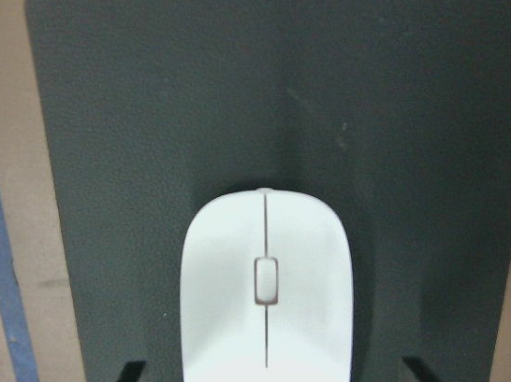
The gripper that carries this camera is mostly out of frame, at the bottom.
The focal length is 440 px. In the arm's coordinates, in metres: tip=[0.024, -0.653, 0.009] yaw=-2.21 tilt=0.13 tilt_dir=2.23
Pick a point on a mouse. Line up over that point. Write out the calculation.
Mouse: pixel (267, 281)
Going straight down, the gripper lands at: (270, 372)
Error right in the picture ≈ -0.001 m
Error up in the picture ≈ 0.039 m
Picture right, in the arm's axes = (cos(yaw), sin(yaw)) = (cos(-2.21), sin(-2.21)) = (-0.597, -0.803)
Picture up, in the arm's axes = (-sin(yaw), cos(yaw)) = (0.803, -0.597)
Move = error right * picture right + error up * picture up = -0.001 * (-0.597, -0.803) + 0.039 * (0.803, -0.597) = (0.032, -0.022) m
New position = tip + move = (0.024, -0.653) + (0.032, -0.022) = (0.056, -0.675) m
Length of the move = sqrt(0.032^2 + (-0.022)^2) = 0.039 m
Lined up before the move (within 0.02 m)? 0.039 >= 0.02, so no
